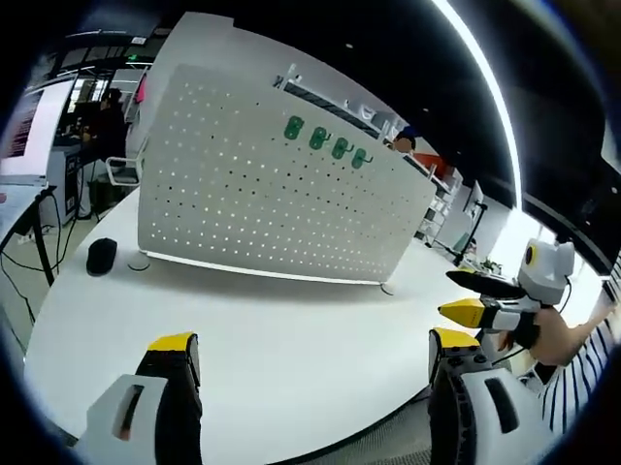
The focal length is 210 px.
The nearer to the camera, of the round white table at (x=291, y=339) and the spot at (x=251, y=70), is the round white table at (x=291, y=339).
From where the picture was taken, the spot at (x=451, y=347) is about 2.9 inches away.
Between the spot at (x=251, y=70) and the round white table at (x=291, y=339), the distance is 116.7 inches.
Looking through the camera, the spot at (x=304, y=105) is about 12.2 inches away.
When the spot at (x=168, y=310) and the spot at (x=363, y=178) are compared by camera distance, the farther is the spot at (x=363, y=178).
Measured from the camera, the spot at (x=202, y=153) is 11.4 inches away.
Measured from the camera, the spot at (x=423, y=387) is 11.3 inches away.
